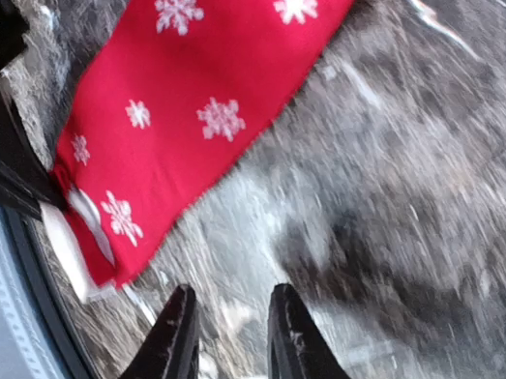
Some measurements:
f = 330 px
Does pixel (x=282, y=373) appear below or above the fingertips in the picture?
below

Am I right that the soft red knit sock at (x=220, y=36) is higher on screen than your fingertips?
yes

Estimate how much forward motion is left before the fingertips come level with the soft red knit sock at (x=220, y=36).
about 6.7 centimeters

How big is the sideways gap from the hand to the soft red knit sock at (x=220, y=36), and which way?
left by 0.6 centimeters

